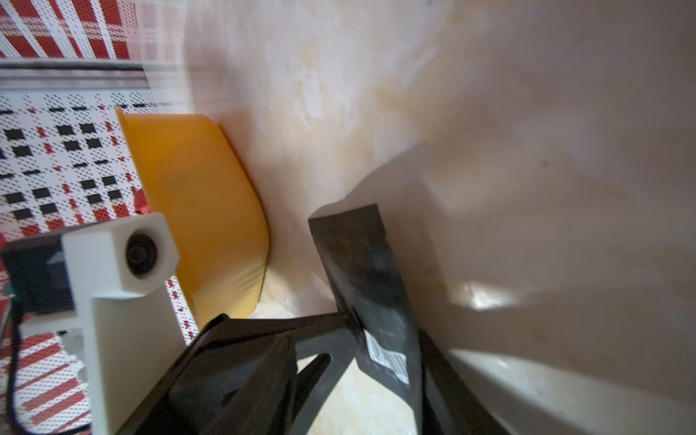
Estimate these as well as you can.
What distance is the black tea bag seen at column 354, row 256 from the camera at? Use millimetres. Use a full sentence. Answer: The black tea bag seen at column 354, row 256 appears at a camera distance of 109mm.
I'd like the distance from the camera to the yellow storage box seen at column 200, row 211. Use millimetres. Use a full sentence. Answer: The yellow storage box seen at column 200, row 211 sits 160mm from the camera.
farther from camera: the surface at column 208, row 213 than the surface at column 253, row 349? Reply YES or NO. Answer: YES.
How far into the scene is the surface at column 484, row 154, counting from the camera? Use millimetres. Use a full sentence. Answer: The surface at column 484, row 154 has a depth from the camera of 61mm.
